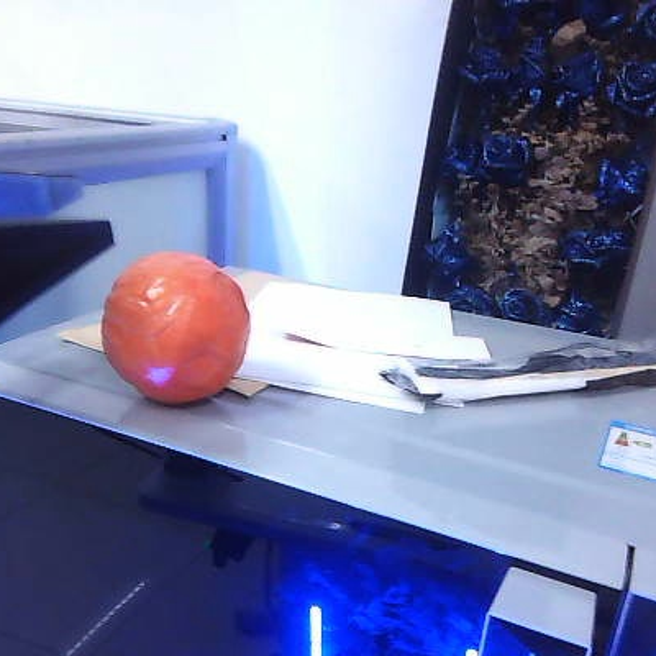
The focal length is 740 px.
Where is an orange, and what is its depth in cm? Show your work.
Location: (176, 325)
Opposite edges: (175, 251), (175, 404)
Size in the image = 404 − 251 = 153 px
Physical size ≈ 7.7 cm
Depth = focal length × physical size / size in the image = 740 × 7.7 / 153 = 37.2 cm
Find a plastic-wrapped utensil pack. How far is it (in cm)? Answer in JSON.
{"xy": [556, 368], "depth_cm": 45.5}
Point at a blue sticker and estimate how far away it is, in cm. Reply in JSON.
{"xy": [650, 455], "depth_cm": 37.9}
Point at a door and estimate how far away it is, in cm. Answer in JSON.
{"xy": [150, 573], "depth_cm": 38.7}
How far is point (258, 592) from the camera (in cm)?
35.7
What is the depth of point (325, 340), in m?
0.492
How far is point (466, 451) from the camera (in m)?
0.368
